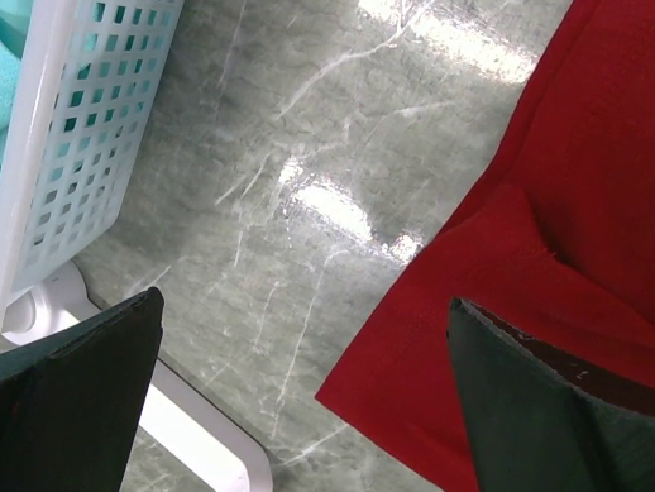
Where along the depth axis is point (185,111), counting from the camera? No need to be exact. Estimated at 25 centimeters.
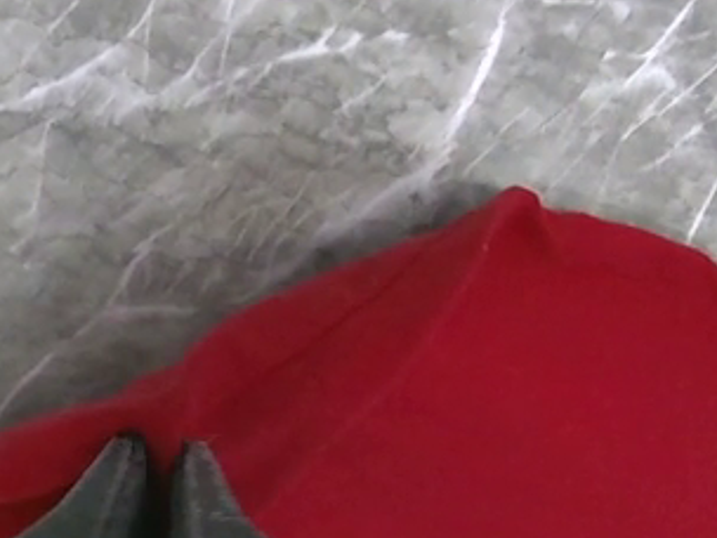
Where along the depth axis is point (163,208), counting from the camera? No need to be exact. Estimated at 28 centimeters.
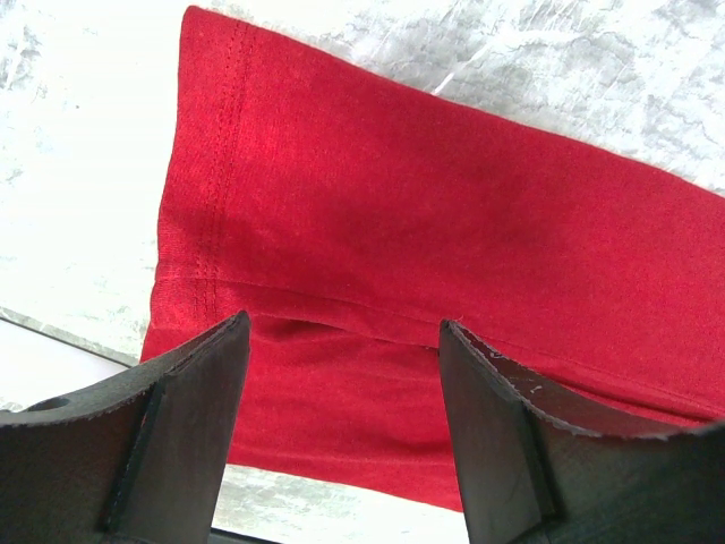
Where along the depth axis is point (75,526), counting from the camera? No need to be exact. Estimated at 7 centimeters.
